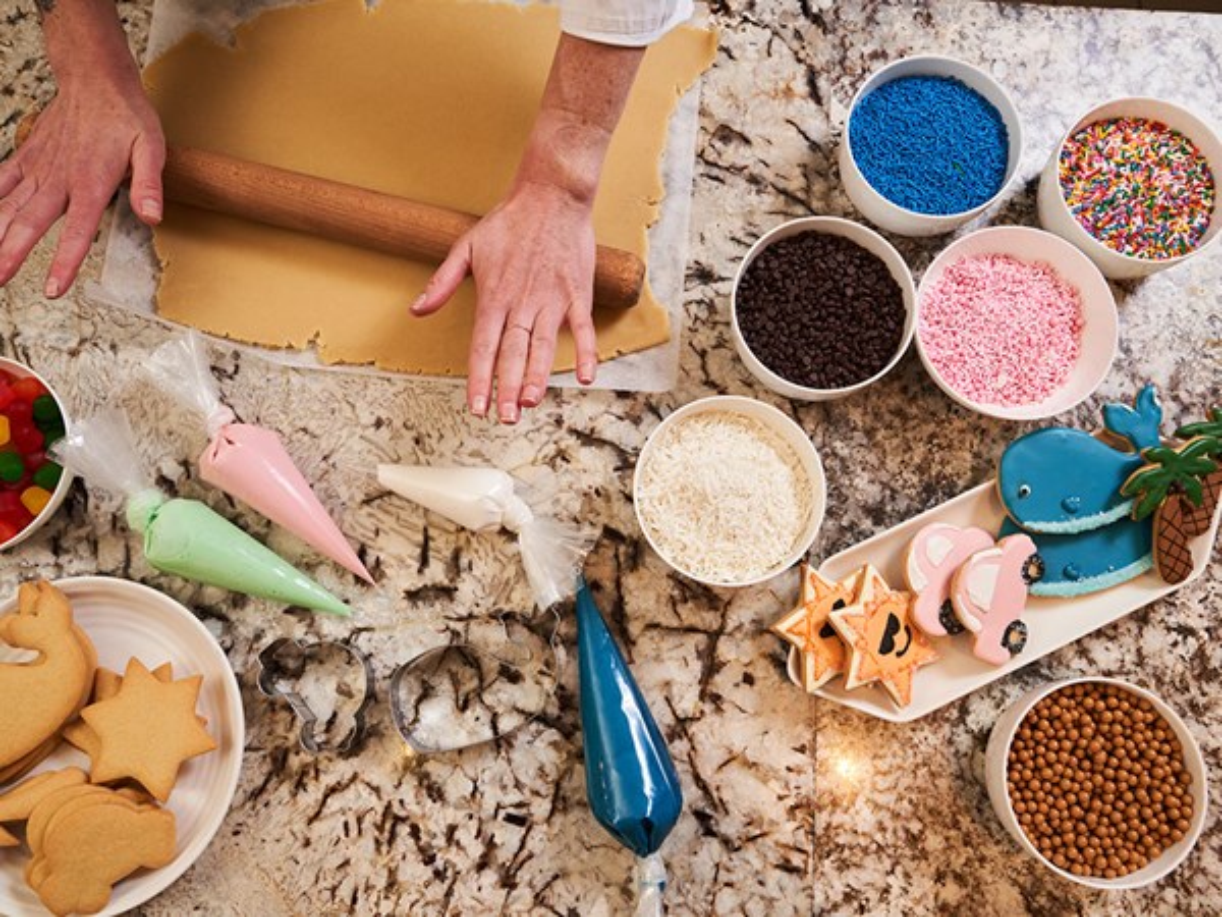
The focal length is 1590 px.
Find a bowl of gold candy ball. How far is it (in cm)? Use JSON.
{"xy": [1098, 781], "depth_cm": 105.2}
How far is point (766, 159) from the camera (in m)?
1.153
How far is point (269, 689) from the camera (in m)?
1.061
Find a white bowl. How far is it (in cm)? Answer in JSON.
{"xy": [1011, 820], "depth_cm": 104.1}
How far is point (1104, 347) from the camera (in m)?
1.094
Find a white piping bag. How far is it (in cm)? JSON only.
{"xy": [497, 512], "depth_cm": 107.0}
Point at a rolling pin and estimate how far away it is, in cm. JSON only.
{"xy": [349, 214], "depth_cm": 108.2}
